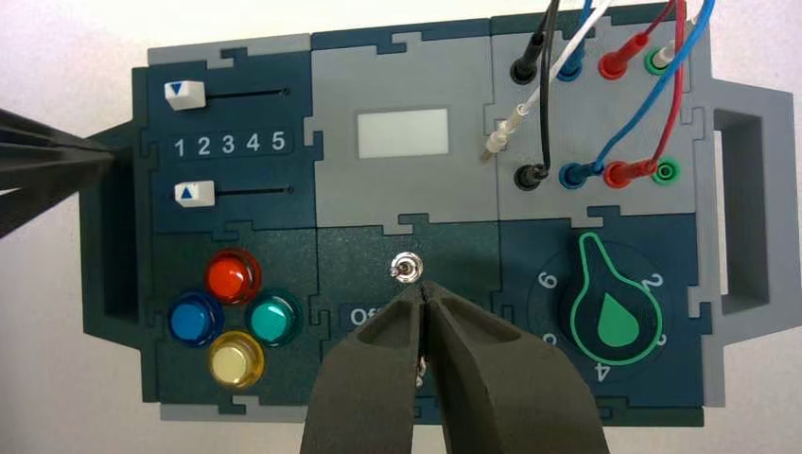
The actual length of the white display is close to 2.0 in.
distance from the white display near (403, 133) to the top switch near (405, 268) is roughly 3.0 in
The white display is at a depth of 8.9 in.
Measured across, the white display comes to 1.0 in.
